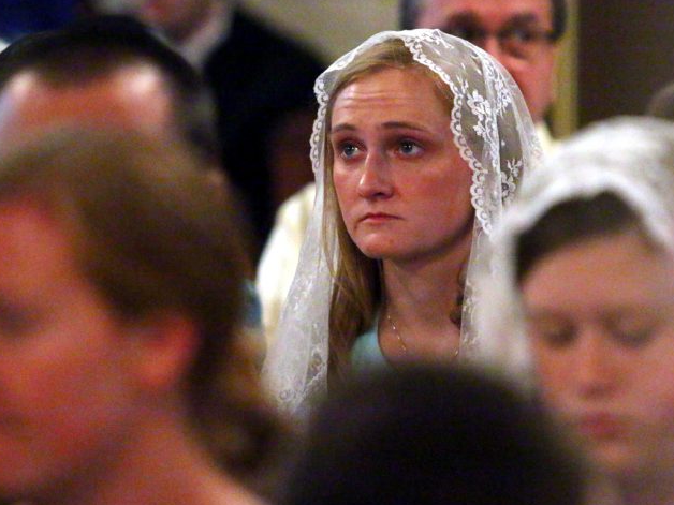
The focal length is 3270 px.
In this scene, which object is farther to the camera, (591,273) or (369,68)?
(369,68)

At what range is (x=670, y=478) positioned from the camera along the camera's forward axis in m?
4.18

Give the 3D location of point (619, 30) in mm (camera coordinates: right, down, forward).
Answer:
(1036, -814, 11985)

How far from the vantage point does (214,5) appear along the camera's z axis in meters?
11.6

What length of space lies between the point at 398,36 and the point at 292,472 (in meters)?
3.83

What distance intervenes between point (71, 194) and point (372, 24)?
30.4ft

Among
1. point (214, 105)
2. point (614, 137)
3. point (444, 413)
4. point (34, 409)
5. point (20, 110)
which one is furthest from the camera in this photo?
point (214, 105)

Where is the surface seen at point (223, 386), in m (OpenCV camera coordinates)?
(-0.14, 0.17, 4.08)

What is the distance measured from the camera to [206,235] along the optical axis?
3988 mm

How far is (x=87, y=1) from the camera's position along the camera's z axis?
12869mm

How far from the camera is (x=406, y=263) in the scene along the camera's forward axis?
22.5ft

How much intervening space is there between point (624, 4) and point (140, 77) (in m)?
5.45

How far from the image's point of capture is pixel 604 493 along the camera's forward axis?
3.42 metres

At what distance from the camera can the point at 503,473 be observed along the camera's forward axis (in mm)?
3130

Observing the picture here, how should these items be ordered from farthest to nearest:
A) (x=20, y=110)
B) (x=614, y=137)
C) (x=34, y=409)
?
(x=20, y=110) > (x=614, y=137) > (x=34, y=409)

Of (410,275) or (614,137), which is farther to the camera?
(410,275)

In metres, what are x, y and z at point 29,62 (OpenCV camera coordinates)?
(-0.63, -0.39, 6.71)

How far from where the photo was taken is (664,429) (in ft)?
13.1

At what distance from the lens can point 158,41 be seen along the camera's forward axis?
736 cm

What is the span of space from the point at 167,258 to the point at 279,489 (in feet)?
2.00

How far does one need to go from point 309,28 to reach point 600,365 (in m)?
9.29

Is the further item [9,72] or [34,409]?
[9,72]

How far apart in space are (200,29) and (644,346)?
24.9 feet
